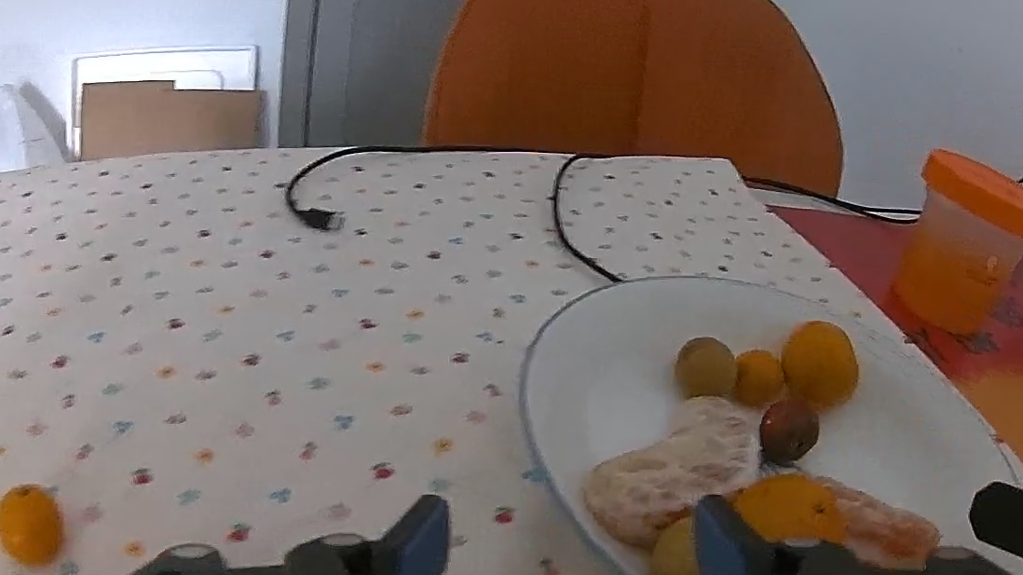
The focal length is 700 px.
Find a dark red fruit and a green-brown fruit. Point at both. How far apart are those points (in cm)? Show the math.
Dark red fruit: at (790, 430), depth ≈ 26.4 cm
Green-brown fruit: at (706, 367), depth ≈ 28.8 cm
Offset across the image ≈ 3.8 cm
Depth offset = 28.8 − 26.4 = 2.4 cm
Distance = √(offset across the image² + depth offset²) = √(3.8² + 2.4²) = 4.5 cm
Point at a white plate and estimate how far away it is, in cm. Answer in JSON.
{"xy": [611, 367], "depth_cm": 28.0}
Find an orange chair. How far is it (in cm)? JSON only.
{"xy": [630, 60], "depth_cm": 70.2}
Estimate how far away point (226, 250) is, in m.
0.325
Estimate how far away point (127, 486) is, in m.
0.200
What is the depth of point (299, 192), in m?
0.392
